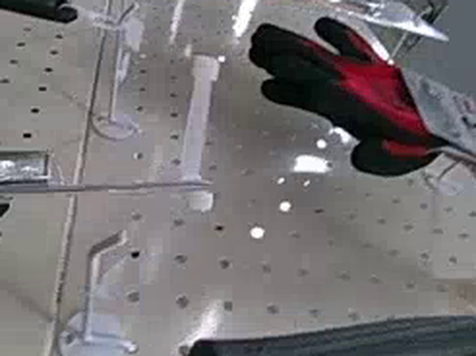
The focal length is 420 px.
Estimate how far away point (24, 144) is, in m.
0.29
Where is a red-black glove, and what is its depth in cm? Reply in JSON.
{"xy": [349, 89], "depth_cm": 28.5}
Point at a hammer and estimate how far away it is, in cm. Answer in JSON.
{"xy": [387, 341], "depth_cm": 15.2}
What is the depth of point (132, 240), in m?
0.26
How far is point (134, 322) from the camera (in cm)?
22.8
